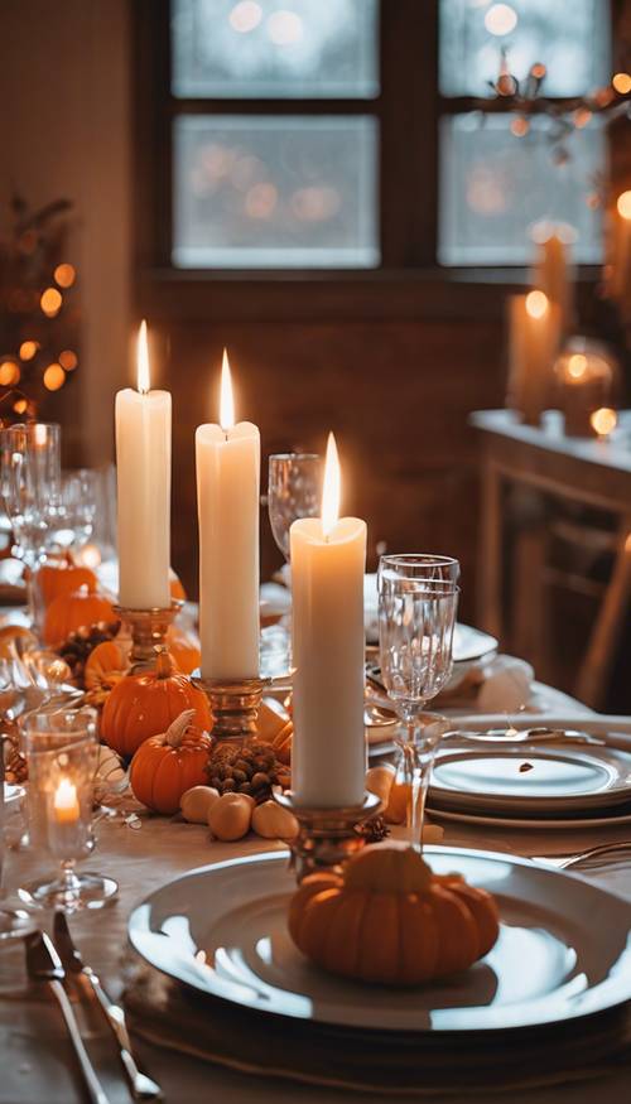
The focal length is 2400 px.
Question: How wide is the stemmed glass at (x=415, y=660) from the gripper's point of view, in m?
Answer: 0.05 m

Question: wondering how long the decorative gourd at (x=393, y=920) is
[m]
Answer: 0.12 m

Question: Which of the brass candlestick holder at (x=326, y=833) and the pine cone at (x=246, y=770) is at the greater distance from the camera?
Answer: the pine cone

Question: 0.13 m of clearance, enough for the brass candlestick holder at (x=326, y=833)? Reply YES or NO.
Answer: YES

